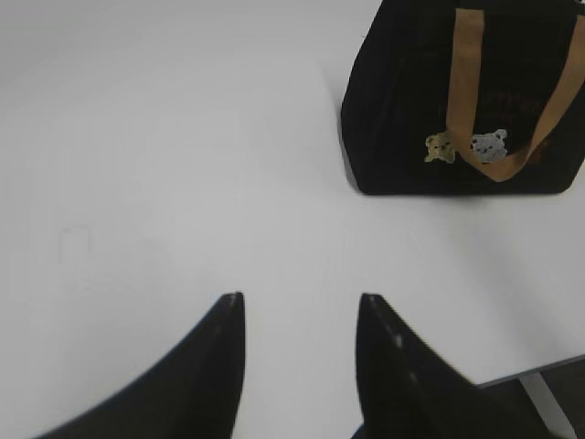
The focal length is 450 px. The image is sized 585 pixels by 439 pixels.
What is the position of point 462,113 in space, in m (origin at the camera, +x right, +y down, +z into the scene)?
(0.135, -0.075, 0.364)

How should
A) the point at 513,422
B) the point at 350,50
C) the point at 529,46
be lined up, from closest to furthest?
the point at 513,422 → the point at 529,46 → the point at 350,50

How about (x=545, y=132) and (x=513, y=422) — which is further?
(x=545, y=132)

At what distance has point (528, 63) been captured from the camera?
13.30 inches

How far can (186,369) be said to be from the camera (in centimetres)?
8.0

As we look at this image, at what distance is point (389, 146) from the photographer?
38.2 cm

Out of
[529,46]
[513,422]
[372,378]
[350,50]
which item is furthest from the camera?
[350,50]

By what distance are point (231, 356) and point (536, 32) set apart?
1.090 feet

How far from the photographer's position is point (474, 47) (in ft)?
1.080

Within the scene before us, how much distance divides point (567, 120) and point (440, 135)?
4.19 inches

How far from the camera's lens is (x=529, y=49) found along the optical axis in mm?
331

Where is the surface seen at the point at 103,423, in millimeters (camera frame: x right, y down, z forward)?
(-27, 30, 63)

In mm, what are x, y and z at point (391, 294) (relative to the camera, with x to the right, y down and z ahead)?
(73, 66, 339)

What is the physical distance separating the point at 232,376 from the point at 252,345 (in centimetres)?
21.2

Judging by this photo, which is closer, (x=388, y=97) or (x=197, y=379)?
(x=197, y=379)

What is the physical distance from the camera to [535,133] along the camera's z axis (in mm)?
377

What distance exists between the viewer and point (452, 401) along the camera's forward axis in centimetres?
7.2

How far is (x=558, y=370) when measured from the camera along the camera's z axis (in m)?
0.336

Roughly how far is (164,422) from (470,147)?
14.61 inches

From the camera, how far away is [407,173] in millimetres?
400

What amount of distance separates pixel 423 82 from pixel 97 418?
332 mm

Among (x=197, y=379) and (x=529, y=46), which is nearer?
(x=197, y=379)
